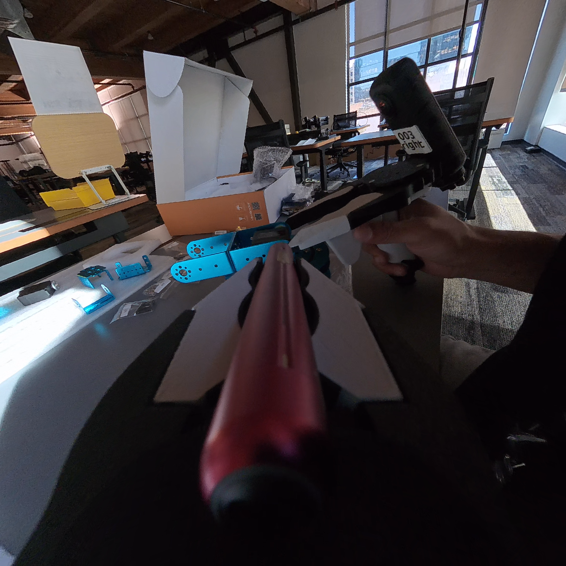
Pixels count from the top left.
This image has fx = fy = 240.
Of point x=103, y=383 and point x=507, y=215, the one sitting further away is point x=507, y=215.
Of point x=187, y=284 and point x=350, y=297, the one sitting further away is point x=187, y=284.
Of point x=536, y=87 and point x=1, y=454, the one sitting further away is point x=536, y=87.
